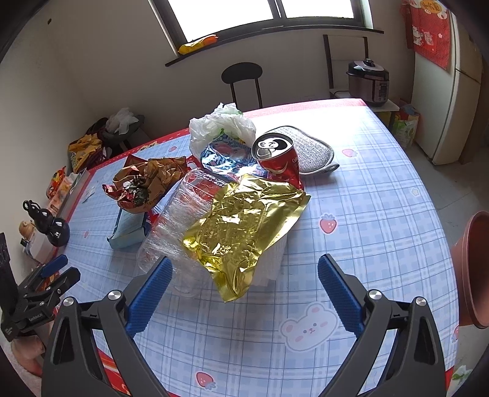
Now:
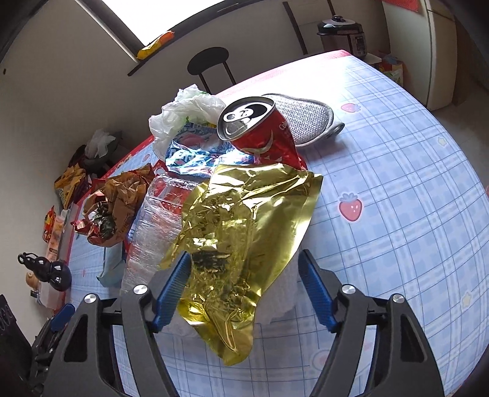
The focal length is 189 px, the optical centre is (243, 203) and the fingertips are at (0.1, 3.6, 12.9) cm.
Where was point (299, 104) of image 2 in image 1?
[310, 142]
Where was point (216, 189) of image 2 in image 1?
[244, 188]
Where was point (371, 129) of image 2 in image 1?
[359, 173]
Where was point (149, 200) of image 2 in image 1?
[185, 184]
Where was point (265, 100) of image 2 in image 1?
[287, 139]
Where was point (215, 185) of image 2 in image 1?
[243, 186]
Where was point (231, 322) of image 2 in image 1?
[240, 268]
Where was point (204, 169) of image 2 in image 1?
[230, 173]
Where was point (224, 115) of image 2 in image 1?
[258, 142]
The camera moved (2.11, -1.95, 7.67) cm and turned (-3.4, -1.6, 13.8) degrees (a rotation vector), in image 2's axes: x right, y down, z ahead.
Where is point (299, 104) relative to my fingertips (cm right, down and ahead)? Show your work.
Match in image 1: (310, 142)
Lens distortion: too large to triangulate
Depth ≈ 23.4 cm
Right of the camera ≈ 8.1 cm
Down from the camera ≈ -14.1 cm
Offset = (right, down, depth) - fingertips = (8.1, -14.1, 23.4) - (0.1, 3.6, 12.9) = (8.0, -17.7, 10.5) cm
Is that point where the fingertips would close? no
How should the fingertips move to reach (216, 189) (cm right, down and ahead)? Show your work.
Match in image 1: (244, 188)
Lens distortion: small
Corrected for the turn = (244, 188) rotated by (3.4, 1.6, -13.8) degrees = (244, 176)
Shift in x = 244 - 216 = 28 px
Pixels from centre = 244 - 243 = 1 px
Depth = (focal length * move right - pixels from centre * move ahead) / shift = (189 * 2.11 - 1 * 7.67) / 28 = (398.79 - 7.67) / 28 = 391.12 / 28 = 14.0 cm
Right of the camera = (x - centre x) * depth / focal length = (216 - 243) * 14.0 / 189 = -2.0 cm
Down from the camera = (y - centre y) * depth / focal length = (189 - 203) * 14.0 / 189 = -1.0 cm
Offset = (right, down, depth) - fingertips = (-2.0, -1.0, 14.0) - (0.1, 3.6, 12.9) = (-2.1, -4.6, 1.1) cm
Is that point where the fingertips would close? no
